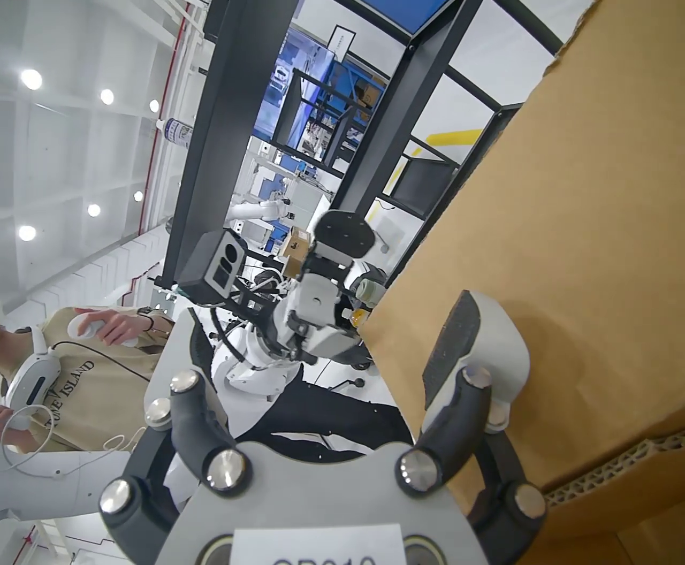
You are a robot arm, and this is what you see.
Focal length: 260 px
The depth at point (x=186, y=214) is 52 cm.
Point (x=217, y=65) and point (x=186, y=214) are 27 cm apart.
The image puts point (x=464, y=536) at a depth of 6 cm.
